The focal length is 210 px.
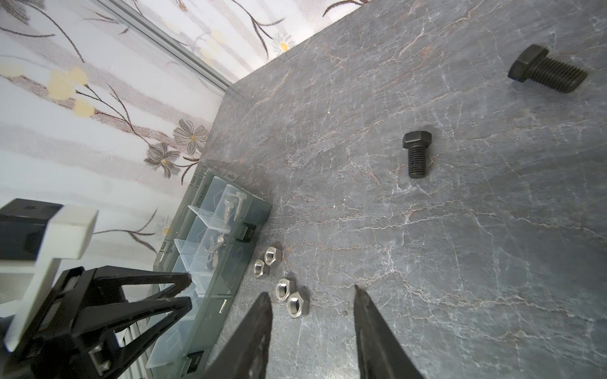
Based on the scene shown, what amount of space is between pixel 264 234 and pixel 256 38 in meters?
0.48

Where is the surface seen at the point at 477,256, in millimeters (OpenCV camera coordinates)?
(126, 53, 163)

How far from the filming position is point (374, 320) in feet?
0.24

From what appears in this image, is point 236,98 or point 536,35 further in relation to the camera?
point 236,98

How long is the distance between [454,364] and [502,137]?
16.9 cm

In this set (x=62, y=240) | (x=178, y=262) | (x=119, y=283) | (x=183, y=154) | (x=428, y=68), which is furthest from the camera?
(x=183, y=154)

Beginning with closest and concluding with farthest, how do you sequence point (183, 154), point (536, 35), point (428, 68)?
point (536, 35), point (428, 68), point (183, 154)

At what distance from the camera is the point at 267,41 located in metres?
0.55

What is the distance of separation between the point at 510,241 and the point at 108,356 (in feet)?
1.08

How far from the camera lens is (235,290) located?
333mm

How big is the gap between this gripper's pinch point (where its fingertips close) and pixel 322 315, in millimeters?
161

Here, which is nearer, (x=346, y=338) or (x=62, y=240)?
(x=62, y=240)

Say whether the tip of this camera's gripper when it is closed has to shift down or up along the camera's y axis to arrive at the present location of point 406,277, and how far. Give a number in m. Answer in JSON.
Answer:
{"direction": "down", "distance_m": 0.029}

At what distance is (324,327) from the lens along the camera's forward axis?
0.736 ft

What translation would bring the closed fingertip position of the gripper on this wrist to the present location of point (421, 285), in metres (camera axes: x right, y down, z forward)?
(0.093, 0.031, 0.086)

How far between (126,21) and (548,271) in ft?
2.94

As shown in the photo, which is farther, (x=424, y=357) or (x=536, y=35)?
(x=536, y=35)

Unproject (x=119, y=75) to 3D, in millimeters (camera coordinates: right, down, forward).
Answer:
(-515, -267, 573)

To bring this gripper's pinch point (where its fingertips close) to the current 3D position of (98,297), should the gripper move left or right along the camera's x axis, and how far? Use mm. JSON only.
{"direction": "left", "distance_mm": 203}

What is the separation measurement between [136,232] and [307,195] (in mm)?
594

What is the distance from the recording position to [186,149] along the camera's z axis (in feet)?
2.28

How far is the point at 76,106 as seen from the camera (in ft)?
1.72

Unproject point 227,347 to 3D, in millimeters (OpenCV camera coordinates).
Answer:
(-25, 46, 64)

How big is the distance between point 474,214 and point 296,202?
0.21 m

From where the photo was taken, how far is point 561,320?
129 millimetres

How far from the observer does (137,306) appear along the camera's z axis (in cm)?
18.8

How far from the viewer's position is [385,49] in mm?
299
